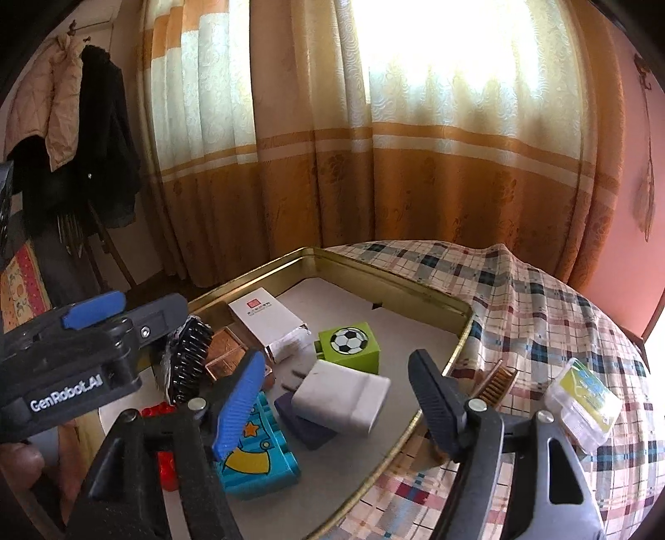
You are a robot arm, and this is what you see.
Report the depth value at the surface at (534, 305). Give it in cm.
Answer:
Close to 23.3 cm.
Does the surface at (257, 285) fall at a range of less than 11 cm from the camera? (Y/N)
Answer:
N
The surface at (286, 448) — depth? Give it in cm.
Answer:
It's about 11.6 cm away.
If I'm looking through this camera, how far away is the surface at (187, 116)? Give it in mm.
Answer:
About 764 mm from the camera.
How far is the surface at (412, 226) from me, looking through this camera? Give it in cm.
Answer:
Approximately 62.8 cm.
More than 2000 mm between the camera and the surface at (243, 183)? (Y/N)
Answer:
N
